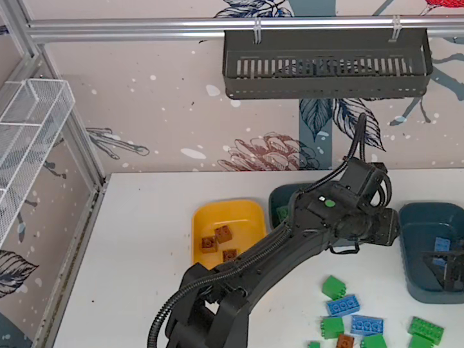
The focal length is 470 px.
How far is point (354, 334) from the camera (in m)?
0.946
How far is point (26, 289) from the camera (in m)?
0.986
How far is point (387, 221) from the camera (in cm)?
82.9
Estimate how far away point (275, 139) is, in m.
1.225
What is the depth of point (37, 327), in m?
1.014
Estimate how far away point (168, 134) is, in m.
1.195
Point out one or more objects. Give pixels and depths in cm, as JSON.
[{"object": "green lego", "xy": [418, 344], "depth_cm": 93.2}]
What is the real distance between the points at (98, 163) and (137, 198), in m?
0.159
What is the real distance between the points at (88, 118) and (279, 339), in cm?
72.1
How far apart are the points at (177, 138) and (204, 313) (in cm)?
72.5
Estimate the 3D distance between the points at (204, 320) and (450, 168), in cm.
91.3
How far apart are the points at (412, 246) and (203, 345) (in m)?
0.657
